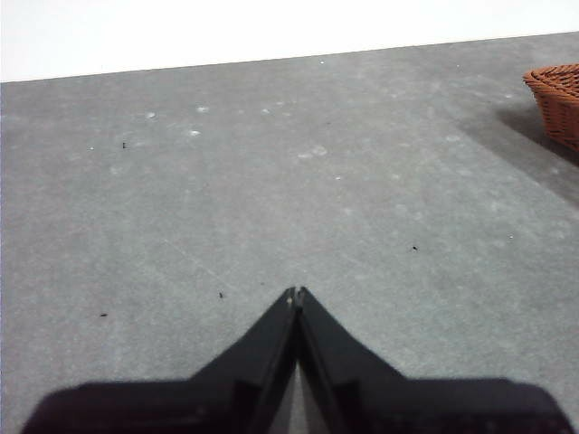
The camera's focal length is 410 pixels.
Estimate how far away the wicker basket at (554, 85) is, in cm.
46.9
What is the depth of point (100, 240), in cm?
31.9
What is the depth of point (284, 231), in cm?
32.8
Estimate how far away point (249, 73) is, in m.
0.654
